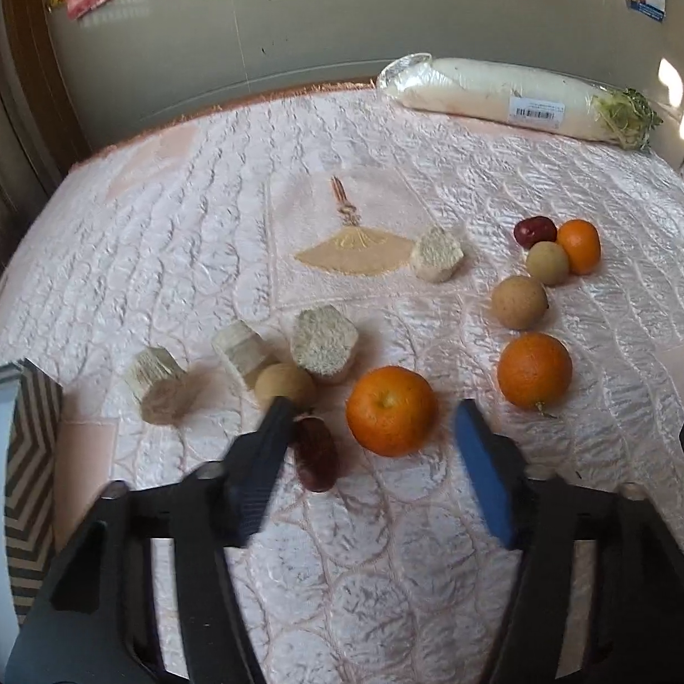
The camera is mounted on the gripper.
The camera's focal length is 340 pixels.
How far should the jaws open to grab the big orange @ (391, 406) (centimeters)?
About 3.1 cm
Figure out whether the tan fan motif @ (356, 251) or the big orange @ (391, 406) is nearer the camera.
The big orange
